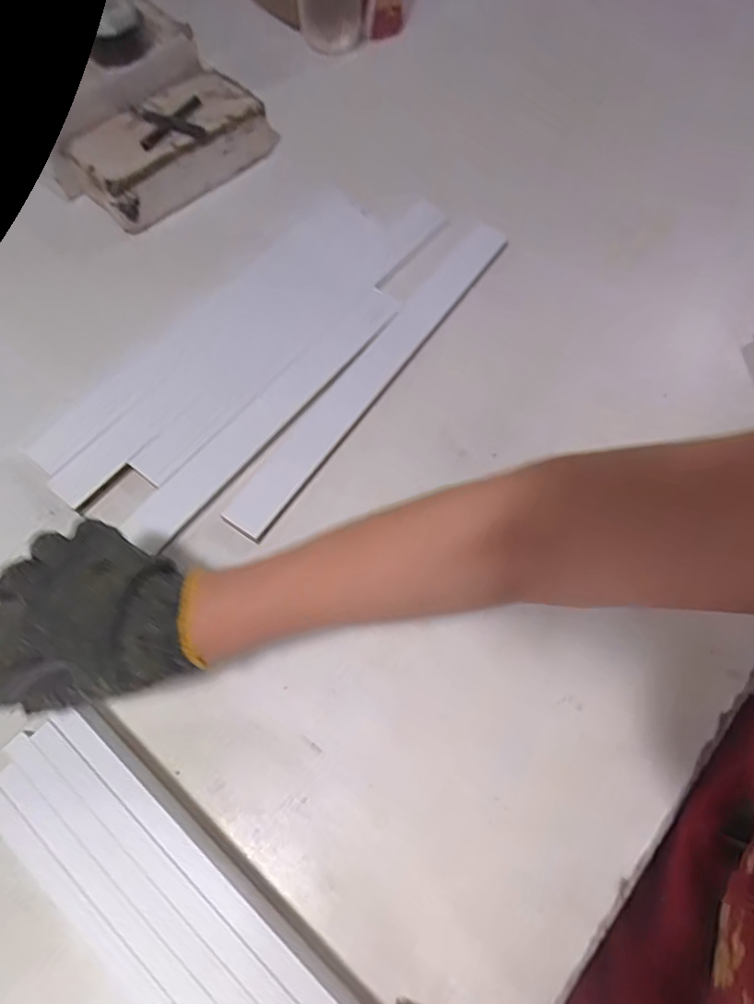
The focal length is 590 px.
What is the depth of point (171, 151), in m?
0.66
